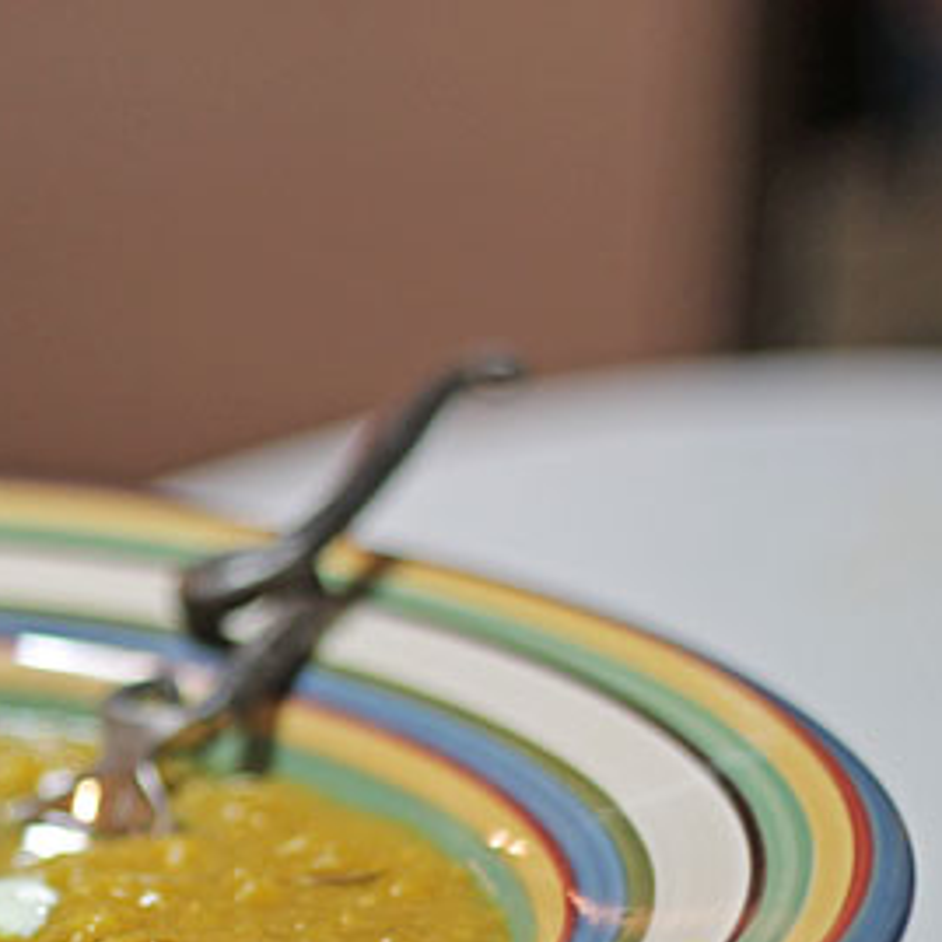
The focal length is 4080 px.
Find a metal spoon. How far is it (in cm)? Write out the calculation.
Position in the image: (246, 663)
Edge pixels: (43, 859), (488, 355)
Size in the image = √((488 − 43)² + (859 − 355)²) = 672 px
Real size ≈ 8.7 cm
Distance from the camera = focal length × real size / size in the image = 4080 × 8.7 / 672 = 52.8 cm
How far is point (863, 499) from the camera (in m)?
0.68
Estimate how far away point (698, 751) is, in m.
0.47
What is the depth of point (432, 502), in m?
0.68
